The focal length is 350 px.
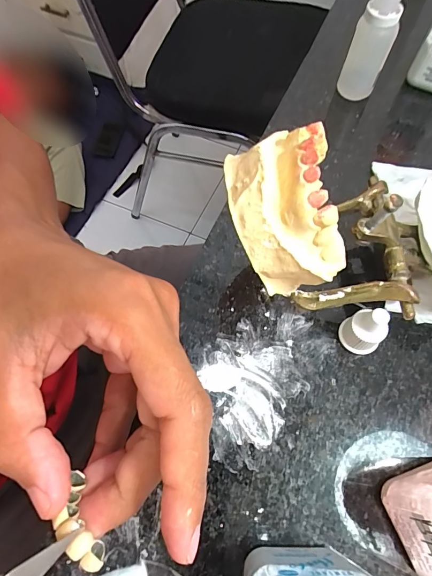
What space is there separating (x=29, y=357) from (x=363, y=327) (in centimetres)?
14.1

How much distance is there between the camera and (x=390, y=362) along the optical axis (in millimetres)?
171

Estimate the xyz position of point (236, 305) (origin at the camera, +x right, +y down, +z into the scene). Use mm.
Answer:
(11, 11, 186)

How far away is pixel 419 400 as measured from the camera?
16.4cm

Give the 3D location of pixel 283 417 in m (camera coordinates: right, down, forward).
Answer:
(0.032, 0.062, 0.159)

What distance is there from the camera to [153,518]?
13.8 centimetres

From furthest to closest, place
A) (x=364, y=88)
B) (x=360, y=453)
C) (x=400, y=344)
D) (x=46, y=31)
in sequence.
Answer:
(x=46, y=31) > (x=364, y=88) > (x=400, y=344) > (x=360, y=453)

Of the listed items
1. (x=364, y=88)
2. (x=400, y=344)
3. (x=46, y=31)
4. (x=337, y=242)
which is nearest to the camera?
(x=337, y=242)

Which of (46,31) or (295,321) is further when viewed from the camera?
(46,31)

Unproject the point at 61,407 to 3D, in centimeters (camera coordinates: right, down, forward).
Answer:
(-16.1, 12.7, 34.9)

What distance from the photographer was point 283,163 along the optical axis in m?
0.130

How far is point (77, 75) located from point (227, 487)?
62.38 inches

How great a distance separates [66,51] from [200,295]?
1.482 m

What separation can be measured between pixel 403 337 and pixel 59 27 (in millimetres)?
1524

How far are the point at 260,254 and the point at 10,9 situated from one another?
5.264ft

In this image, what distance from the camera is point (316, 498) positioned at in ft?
0.469

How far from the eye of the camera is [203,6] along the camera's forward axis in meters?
0.946

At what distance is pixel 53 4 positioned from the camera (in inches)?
46.63

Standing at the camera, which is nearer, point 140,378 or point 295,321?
point 140,378

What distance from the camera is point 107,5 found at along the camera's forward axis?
2.916 feet

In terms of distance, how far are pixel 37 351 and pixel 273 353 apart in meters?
0.108

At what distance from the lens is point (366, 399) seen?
164mm
